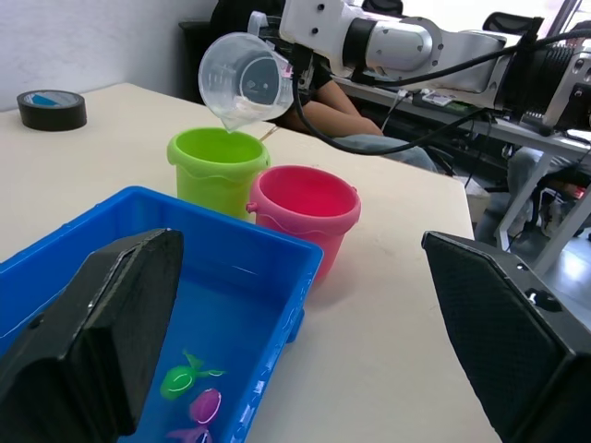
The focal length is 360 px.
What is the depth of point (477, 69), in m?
0.289
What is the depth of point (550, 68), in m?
0.264
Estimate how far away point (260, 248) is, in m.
0.310
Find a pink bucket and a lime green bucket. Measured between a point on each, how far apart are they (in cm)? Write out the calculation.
Pink bucket: at (302, 202), depth ≈ 39.1 cm
Lime green bucket: at (204, 166), depth ≈ 36.4 cm
Offset in the image plane ≈ 10.5 cm
Depth offset = 39.1 - 36.4 = 2.7 cm
Distance = √(offset in the image plane² + depth offset²) = √(10.5² + 2.7²) = 10.8 cm
